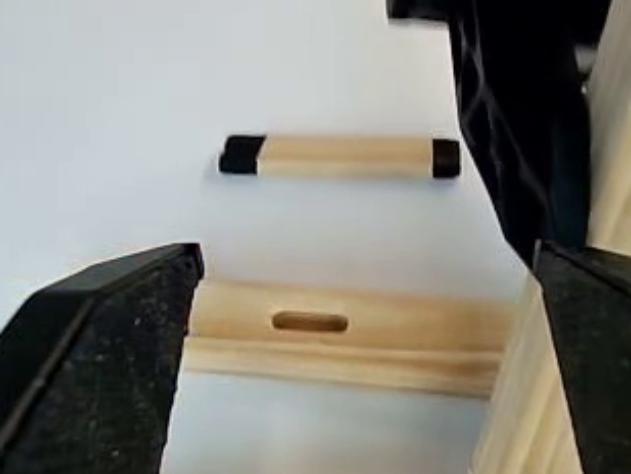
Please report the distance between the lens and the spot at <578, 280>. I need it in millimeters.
82mm

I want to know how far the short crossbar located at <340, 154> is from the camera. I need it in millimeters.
322mm

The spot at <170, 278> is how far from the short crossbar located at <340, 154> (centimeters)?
23.6cm

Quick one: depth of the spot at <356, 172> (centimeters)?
32.5cm

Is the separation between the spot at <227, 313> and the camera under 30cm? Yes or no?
yes

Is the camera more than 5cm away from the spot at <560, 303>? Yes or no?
yes

